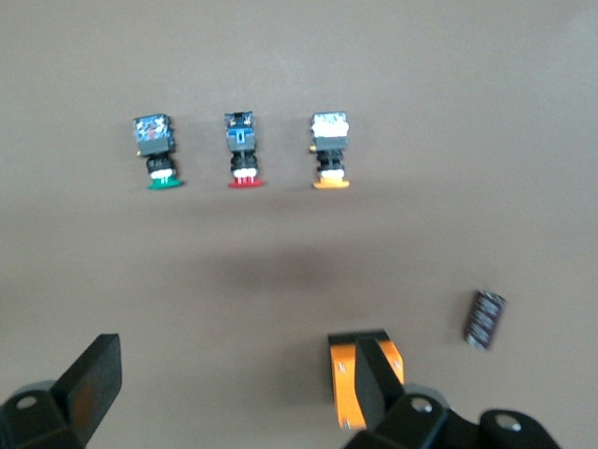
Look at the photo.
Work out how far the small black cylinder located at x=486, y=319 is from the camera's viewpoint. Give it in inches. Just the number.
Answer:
18.0
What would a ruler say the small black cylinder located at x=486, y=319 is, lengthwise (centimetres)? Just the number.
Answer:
6.6
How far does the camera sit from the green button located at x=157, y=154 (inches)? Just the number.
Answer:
17.1
